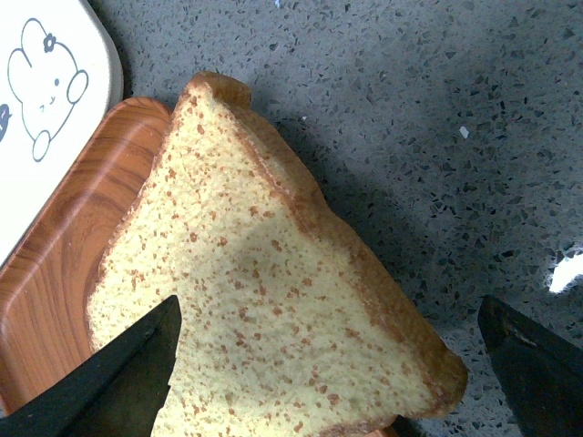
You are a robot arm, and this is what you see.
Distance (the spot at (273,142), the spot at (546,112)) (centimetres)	7.7
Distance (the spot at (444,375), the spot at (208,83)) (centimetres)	10.0
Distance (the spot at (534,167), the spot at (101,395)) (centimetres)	12.0
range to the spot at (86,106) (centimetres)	18.9
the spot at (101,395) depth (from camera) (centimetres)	6.5
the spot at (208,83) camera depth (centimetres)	10.6
